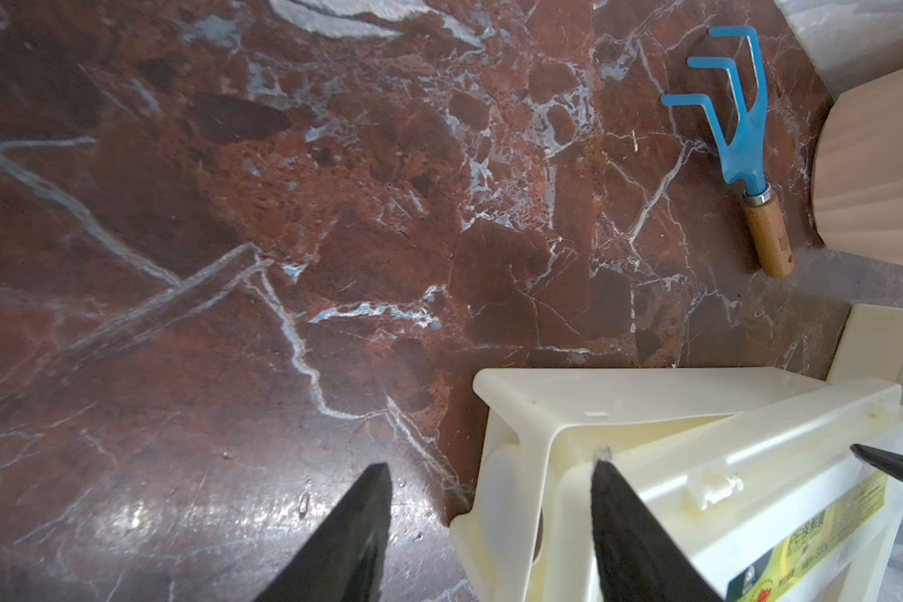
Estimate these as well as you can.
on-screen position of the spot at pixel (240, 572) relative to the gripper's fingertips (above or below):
below
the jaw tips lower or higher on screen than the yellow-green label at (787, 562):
higher
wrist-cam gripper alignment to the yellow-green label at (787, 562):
right: 13.7 cm and down: 9.6 cm
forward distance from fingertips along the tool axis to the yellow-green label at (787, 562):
3.0 cm
